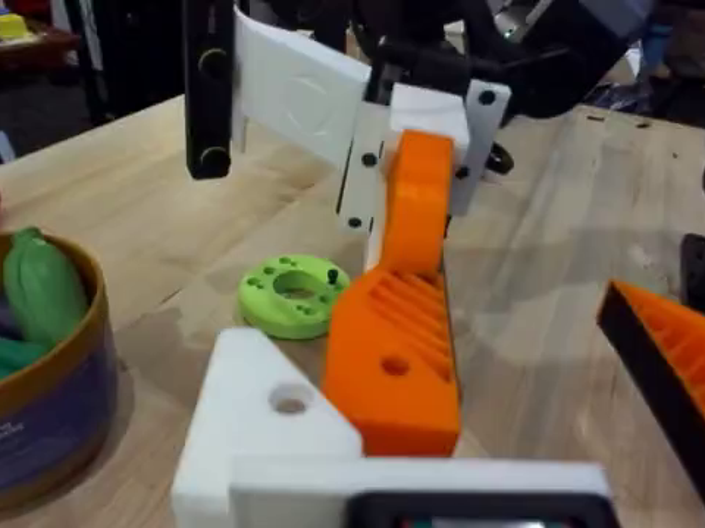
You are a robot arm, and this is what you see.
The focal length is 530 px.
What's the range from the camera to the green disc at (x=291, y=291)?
About 442 mm
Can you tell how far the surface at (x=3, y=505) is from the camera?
About 273 mm
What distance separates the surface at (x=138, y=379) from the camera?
About 364 mm
